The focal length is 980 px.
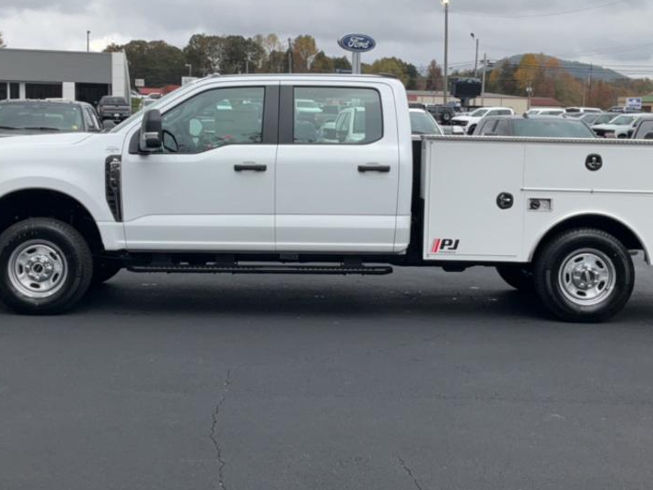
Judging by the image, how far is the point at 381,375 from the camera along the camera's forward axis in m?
6.94

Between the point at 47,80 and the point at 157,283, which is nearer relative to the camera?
the point at 157,283

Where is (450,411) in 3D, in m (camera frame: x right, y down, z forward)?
(0.77, 1.03, 6.14)

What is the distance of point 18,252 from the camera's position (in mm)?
8543

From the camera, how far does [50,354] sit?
7337mm

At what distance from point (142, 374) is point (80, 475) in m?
1.89

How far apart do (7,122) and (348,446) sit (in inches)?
506

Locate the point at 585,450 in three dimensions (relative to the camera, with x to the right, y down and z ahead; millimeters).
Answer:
(1433, 1139, 5483)

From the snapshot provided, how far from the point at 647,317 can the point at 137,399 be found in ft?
16.8

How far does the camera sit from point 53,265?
8.59m

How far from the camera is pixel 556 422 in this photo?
597 cm

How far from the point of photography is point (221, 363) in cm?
717

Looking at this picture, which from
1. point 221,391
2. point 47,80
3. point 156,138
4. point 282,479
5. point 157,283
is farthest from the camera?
point 47,80

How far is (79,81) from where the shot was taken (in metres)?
70.0

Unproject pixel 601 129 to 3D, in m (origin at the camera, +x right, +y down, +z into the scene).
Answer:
(7.15, -3.00, 25.48)

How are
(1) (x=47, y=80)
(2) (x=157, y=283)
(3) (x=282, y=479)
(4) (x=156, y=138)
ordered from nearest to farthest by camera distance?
(3) (x=282, y=479)
(4) (x=156, y=138)
(2) (x=157, y=283)
(1) (x=47, y=80)

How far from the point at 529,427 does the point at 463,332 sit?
8.35ft

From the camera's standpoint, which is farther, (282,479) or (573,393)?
(573,393)

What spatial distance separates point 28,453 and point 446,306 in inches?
199

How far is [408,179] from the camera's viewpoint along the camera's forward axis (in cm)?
846

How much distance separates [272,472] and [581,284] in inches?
177

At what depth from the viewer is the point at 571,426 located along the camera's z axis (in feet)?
19.3

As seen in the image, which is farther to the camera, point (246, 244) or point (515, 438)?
point (246, 244)
